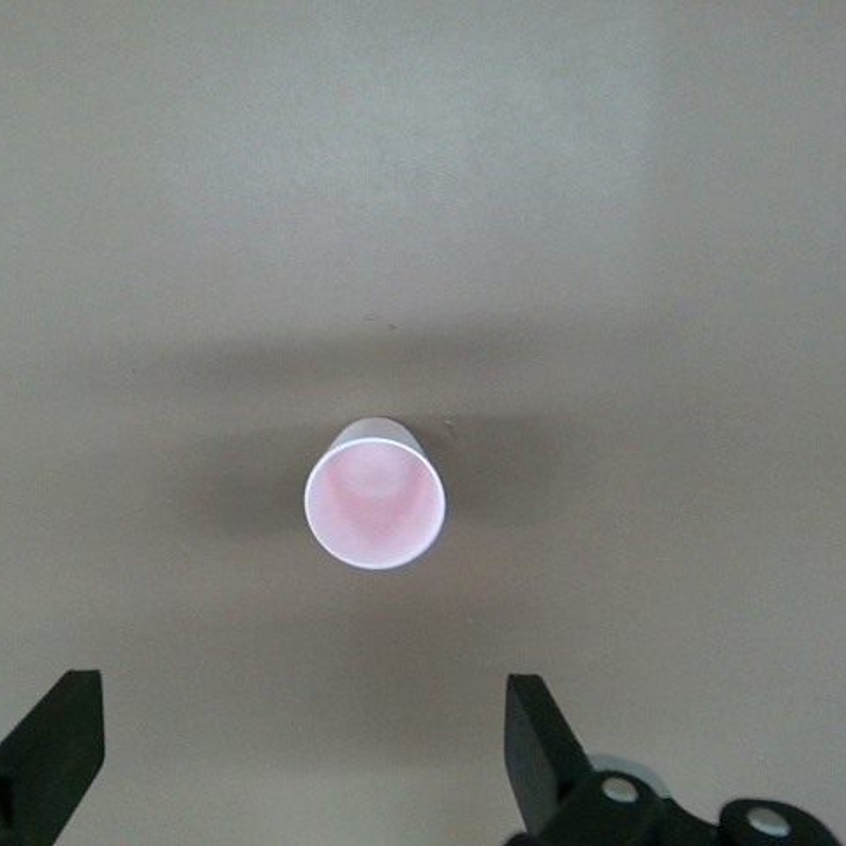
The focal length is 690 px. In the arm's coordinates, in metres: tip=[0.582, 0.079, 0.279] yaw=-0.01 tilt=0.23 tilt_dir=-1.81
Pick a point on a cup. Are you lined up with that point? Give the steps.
Cup: pixel (374, 489)
Spot straight below the gripper: (357, 391)
Offset right in the image ≈ 0.011 m
Offset up in the image ≈ -0.064 m
Image right, in the arm's axes = (cos(yaw), sin(yaw)) = (cos(-0.01), sin(-0.01)) = (1.000, -0.010)
Image up, in the arm's axes = (-sin(yaw), cos(yaw)) = (0.010, 1.000)
Move = offset right * image right + offset up * image up = 0.011 * (1.000, -0.010) + (-0.064) * (0.010, 1.000) = (0.010, -0.064) m
Target = tip + move = (0.582, 0.079) + (0.010, -0.064) = (0.592, 0.015) m
Distance to move = sqrt(0.010^2 + (-0.064)^2) = 0.065 m
Lined up (within 0.02 m)? 0.065 >= 0.02, so no
